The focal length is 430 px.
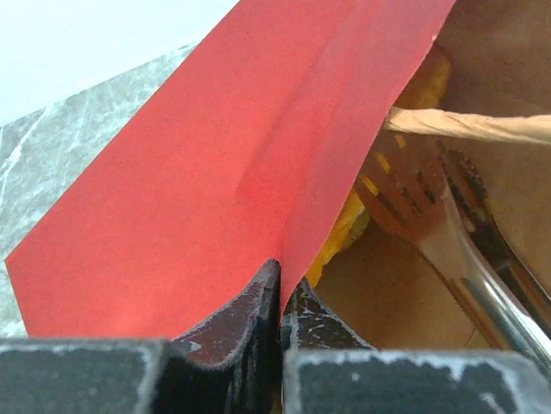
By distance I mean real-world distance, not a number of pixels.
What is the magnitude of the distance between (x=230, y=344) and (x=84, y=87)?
1.507 ft

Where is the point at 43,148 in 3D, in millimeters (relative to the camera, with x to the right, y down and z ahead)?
(-244, -61, 462)

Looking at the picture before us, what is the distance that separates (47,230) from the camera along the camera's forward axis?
273 mm

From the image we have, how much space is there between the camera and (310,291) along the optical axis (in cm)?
11.1

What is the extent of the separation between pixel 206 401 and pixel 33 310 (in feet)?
0.88

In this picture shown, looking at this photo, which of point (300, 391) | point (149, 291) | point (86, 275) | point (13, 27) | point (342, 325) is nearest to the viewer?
point (300, 391)

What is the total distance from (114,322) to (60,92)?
332mm

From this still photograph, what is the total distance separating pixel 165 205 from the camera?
0.23m

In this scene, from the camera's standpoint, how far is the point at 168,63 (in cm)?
43.6

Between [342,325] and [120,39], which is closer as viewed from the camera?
[342,325]

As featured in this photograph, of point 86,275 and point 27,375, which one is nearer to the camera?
point 27,375

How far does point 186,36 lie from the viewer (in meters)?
0.43

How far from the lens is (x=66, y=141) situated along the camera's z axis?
0.45 meters

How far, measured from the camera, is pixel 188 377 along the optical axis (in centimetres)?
4.1

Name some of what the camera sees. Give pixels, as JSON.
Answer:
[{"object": "paper bag", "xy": [209, 176]}]

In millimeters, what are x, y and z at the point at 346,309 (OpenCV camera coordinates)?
(48, 69, 281)

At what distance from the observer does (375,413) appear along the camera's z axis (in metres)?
0.03

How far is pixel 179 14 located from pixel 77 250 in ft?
0.86
